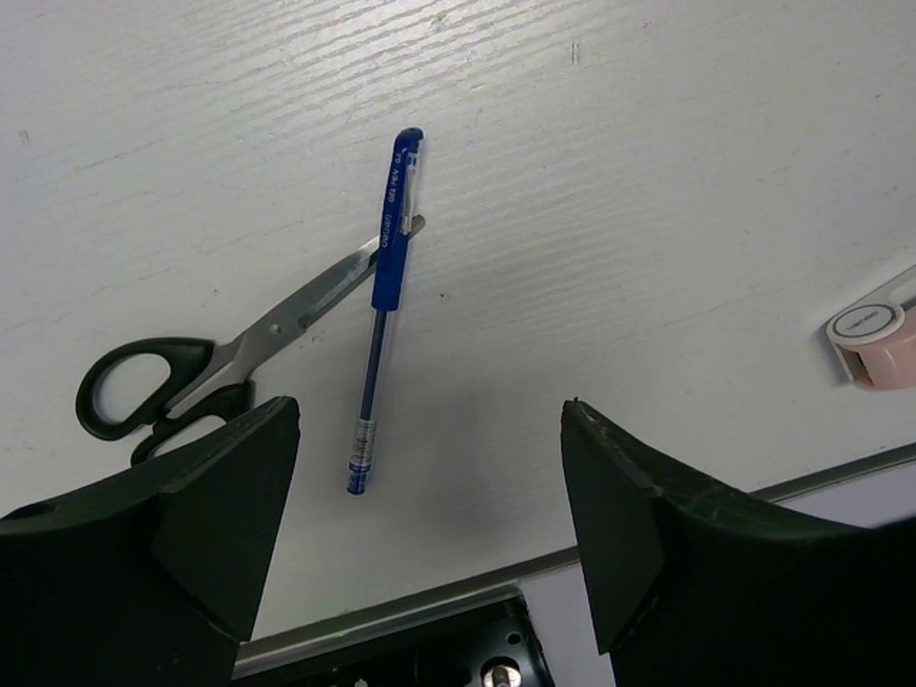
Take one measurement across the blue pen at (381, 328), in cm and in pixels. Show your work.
True size ≈ 14.8 cm
Edges: (360, 493), (408, 129)
Size in pixels = √((408 - 360)² + (493 - 129)²) = 367 px
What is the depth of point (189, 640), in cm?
9.0
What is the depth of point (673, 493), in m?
0.084
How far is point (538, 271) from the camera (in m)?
0.221
